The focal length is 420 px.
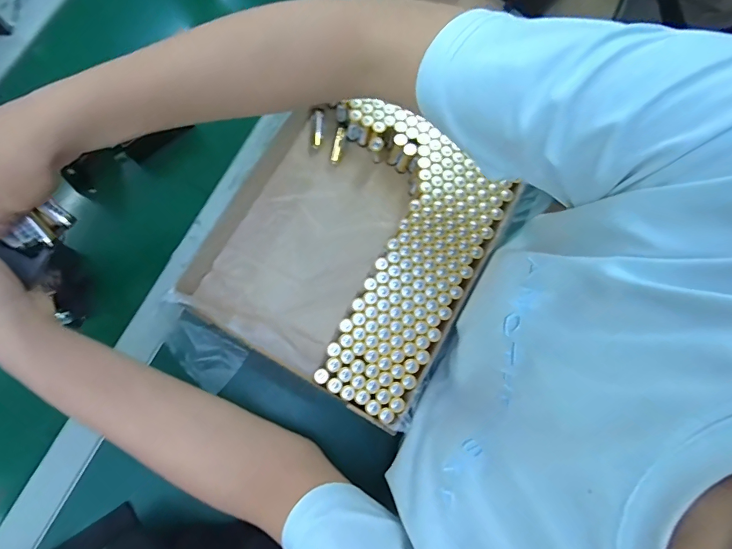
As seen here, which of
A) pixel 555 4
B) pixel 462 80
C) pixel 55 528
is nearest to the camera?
pixel 462 80

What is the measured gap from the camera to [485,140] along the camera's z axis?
0.277m

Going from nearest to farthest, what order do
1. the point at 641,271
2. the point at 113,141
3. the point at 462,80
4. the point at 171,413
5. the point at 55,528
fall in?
the point at 641,271 → the point at 462,80 → the point at 113,141 → the point at 171,413 → the point at 55,528

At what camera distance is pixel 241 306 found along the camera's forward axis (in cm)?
43.7

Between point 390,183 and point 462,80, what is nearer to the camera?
point 462,80

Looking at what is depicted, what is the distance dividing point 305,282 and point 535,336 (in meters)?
0.257

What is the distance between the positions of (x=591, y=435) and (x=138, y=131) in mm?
341

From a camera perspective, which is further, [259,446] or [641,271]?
[259,446]

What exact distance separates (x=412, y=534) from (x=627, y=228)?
23.7 cm

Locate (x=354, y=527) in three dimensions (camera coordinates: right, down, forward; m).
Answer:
(-0.010, 0.182, 0.301)

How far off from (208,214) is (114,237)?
0.452ft

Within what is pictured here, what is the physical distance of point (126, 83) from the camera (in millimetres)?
272

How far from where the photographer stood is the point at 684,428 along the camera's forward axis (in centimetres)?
18.2

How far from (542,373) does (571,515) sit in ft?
0.243

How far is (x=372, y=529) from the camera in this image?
300 mm

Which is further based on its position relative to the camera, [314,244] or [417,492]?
[314,244]

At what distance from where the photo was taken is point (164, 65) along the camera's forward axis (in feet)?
0.904

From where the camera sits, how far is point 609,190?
0.798 ft

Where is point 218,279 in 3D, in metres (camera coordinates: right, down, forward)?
(-0.163, 0.005, 0.437)

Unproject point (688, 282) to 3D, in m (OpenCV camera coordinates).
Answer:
(0.139, 0.003, 0.200)

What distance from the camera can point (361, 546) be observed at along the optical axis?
290 mm

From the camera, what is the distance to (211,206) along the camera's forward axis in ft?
1.506

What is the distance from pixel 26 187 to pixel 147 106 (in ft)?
0.365
